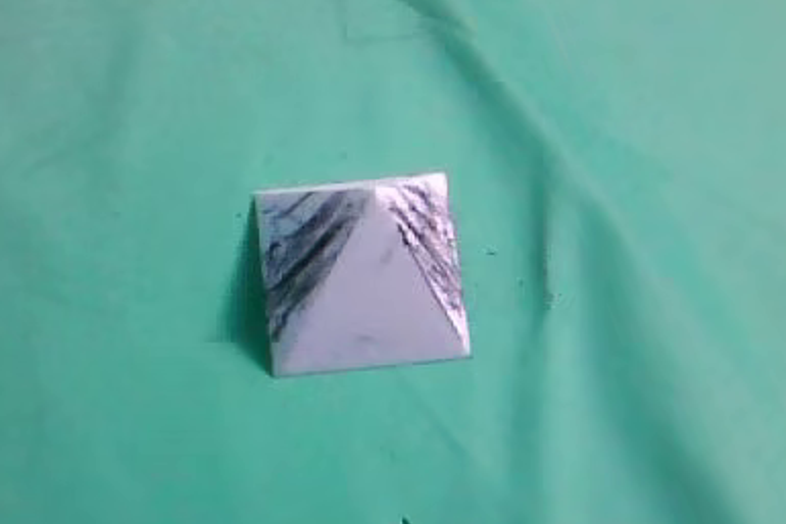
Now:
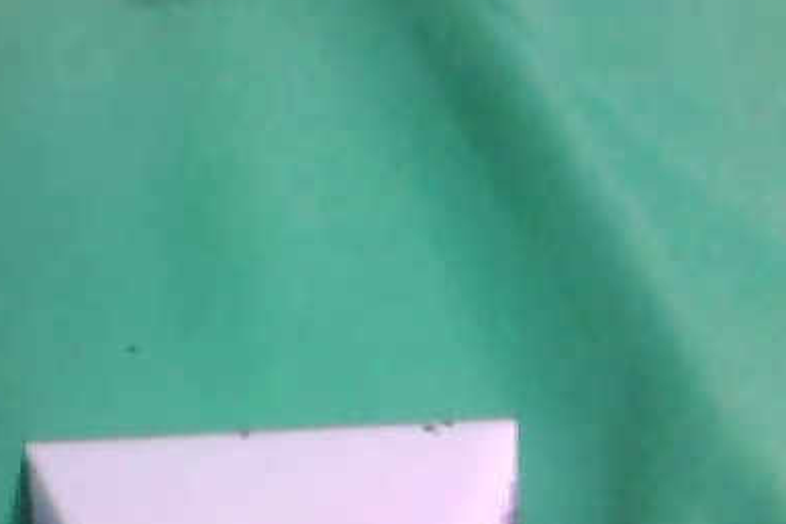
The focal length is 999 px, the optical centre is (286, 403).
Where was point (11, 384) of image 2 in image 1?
[289, 184]
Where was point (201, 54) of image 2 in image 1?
[365, 71]
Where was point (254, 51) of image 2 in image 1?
[385, 71]
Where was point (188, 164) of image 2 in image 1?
[360, 107]
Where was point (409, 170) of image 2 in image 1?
[444, 110]
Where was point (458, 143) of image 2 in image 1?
[463, 101]
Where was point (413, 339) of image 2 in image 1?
[448, 170]
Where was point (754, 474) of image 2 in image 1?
[592, 223]
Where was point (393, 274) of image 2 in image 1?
[439, 146]
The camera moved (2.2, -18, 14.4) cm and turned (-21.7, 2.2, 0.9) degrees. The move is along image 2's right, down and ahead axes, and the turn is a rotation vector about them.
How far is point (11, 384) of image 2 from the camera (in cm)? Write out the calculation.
Match in image 1: (289, 184)
Lens distortion: small
With the camera's turn undone = (289, 184) rotated by (21.7, -2.2, -0.9) degrees = (240, -273)
Shift in y = -273 - 384 = -657 px
Pixels from centre = -273 - 403 = -676 px
Depth = (focal length × move down - pixels from centre × move ahead) / shift = (999 × (-18) - (-676) × 14.4) / (-657) = (-17982 - (-9734.4)) / (-657) = -8247.6 / (-657) = 12.6 cm
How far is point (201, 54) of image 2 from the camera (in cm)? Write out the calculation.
Match in image 1: (365, 71)
Lens distortion: small
With the camera's turn undone = (365, 71) rotated by (21.7, -2.2, -0.9) degrees = (330, -437)
Shift in y = -437 - 54 = -491 px
Pixels from centre = -437 - 403 = -840 px
Depth = (focal length × move down - pixels from centre × move ahead) / shift = (999 × (-18) - (-840) × 14.4) / (-491) = (-17982 - (-12096)) / (-491) = -5886 / (-491) = 12.0 cm
